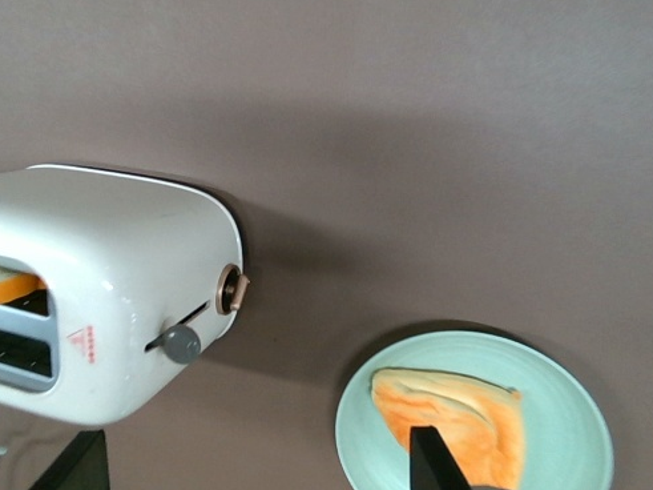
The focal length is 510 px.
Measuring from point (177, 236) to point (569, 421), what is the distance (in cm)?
31.1

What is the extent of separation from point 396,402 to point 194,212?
0.674ft

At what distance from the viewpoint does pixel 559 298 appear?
0.372 metres

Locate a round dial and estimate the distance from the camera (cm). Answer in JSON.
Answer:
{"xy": [228, 290], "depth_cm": 38.3}

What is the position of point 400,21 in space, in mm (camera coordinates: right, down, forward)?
(50, -150, 348)

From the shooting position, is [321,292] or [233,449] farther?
[233,449]

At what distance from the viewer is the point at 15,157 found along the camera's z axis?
1.482 feet

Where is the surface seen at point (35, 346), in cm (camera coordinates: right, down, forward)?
(-19.6, 6.9, 33.2)

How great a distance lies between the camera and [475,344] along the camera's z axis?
38.8cm

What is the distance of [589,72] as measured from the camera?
33.1cm

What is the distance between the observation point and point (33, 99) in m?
0.431

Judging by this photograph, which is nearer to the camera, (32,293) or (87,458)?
(87,458)

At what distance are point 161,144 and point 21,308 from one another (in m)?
0.174

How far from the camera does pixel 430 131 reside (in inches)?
14.27

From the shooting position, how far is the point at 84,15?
400mm

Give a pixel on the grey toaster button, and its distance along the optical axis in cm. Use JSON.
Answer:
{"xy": [180, 342], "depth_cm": 28.5}

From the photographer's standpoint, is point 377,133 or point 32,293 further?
point 377,133

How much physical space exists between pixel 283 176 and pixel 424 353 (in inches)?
6.89

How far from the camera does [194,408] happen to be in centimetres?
47.7
